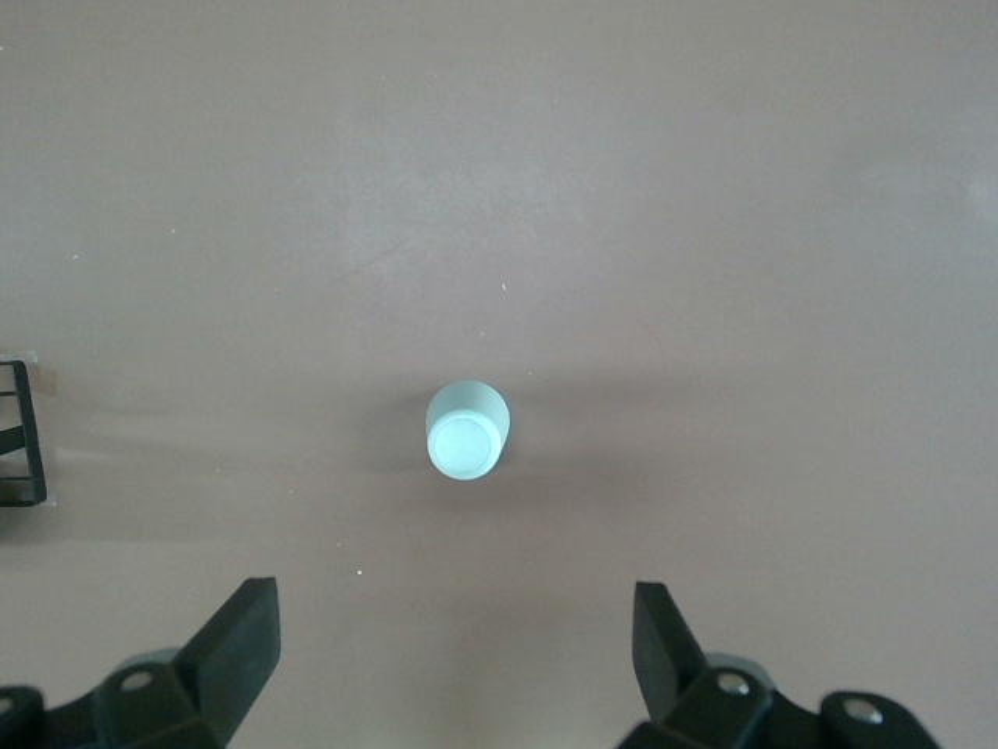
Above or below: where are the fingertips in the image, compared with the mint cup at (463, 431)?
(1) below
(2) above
(1)
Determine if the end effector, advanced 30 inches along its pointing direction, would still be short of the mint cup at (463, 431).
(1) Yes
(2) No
(2)
